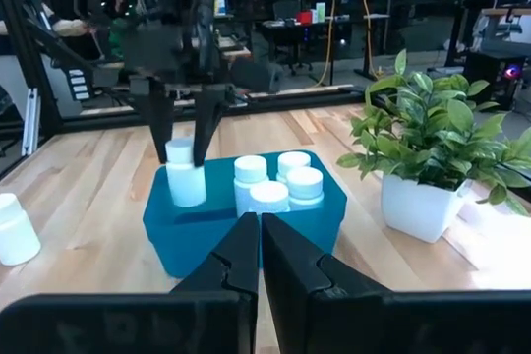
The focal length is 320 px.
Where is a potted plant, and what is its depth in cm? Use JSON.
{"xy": [435, 151], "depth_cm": 27.7}
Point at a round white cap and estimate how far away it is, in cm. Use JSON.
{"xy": [251, 165], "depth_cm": 36.3}
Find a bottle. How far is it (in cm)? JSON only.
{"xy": [6, 224], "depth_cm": 32.9}
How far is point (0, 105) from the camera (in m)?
3.099
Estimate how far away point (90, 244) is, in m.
0.372
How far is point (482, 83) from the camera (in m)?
0.323
